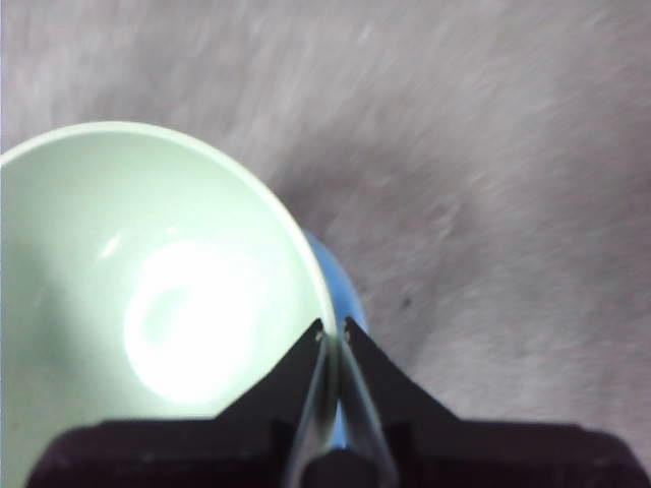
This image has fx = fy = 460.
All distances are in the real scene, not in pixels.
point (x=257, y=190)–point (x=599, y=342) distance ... 0.177m
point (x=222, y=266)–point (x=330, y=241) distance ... 0.092m
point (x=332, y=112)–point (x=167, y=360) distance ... 0.170m
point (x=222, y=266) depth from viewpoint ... 0.175m
